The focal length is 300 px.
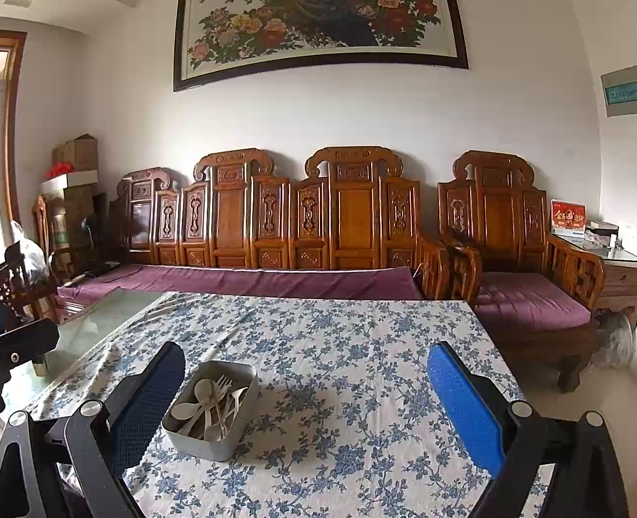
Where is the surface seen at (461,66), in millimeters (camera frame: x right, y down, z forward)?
(815, -1076, 1294)

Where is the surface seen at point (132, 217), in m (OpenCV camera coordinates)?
(-1.303, -0.293, 1.809)

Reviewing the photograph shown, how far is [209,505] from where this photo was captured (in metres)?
0.296

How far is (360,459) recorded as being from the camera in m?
0.390

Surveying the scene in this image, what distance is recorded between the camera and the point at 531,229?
1.381 meters

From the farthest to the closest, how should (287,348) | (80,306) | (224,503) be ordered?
(80,306) > (287,348) > (224,503)

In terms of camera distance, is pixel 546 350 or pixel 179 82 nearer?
pixel 546 350

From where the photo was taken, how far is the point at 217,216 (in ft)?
5.543

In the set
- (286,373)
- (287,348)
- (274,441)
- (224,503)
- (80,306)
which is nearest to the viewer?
(224,503)

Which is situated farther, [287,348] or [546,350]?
[546,350]

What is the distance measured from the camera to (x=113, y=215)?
71.62 inches

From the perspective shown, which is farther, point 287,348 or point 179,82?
point 179,82

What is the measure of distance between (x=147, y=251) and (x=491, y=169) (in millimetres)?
2184

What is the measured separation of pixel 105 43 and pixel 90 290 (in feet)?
6.800

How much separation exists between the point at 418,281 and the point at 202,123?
61.05 inches

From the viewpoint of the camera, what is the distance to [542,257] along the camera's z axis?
1362mm

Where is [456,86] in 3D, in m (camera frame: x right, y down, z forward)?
(0.783, -0.961, 1.354)

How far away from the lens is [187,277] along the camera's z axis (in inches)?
59.59

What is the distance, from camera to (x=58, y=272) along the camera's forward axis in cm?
137.4

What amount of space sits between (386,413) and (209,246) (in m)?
1.487

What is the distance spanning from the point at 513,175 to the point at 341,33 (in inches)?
49.00

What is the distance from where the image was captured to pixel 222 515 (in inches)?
11.14

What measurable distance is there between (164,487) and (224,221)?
1.520 m
